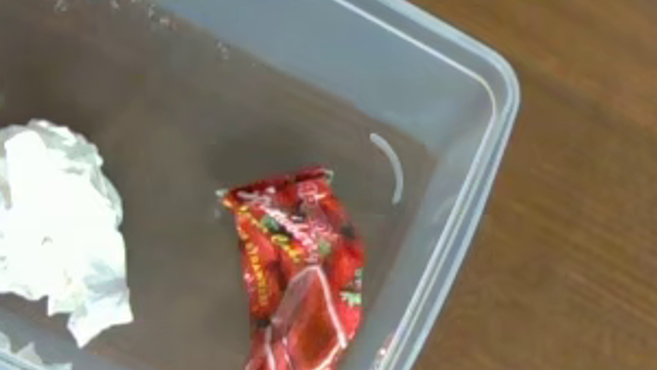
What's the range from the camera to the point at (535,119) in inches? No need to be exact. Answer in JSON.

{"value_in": 15}

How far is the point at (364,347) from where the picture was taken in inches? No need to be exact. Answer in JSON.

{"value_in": 13}

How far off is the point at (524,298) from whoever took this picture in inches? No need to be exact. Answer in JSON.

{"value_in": 14}

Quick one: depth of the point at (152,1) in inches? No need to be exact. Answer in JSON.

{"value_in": 15}

